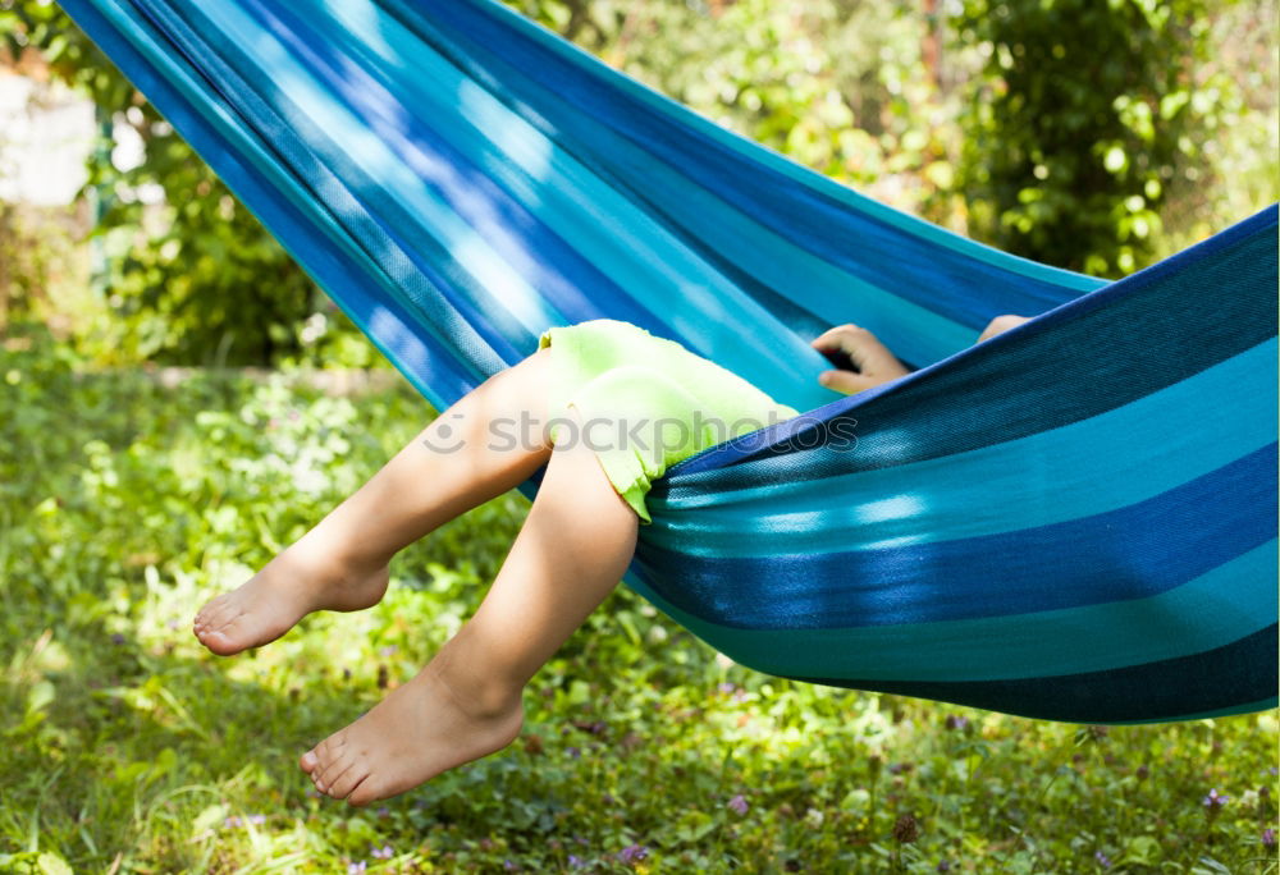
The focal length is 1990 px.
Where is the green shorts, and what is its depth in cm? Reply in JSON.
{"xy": [645, 401], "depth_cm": 143.5}
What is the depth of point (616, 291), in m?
1.661
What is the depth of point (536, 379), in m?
1.467
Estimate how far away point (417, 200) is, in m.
1.632
